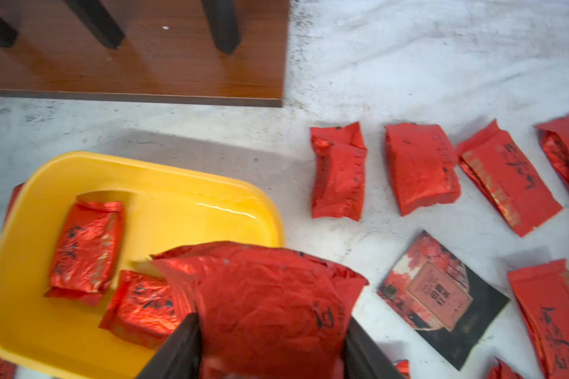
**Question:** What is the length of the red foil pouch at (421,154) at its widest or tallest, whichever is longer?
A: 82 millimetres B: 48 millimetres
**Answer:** A

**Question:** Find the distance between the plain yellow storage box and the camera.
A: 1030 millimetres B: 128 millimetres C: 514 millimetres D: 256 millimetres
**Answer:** D

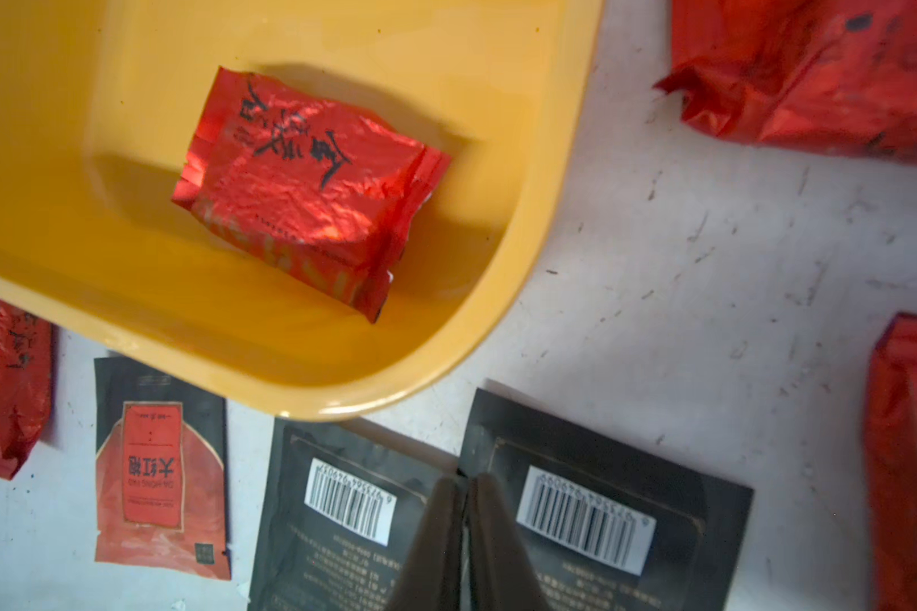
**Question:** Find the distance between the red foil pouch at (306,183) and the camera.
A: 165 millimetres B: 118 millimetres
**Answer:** B

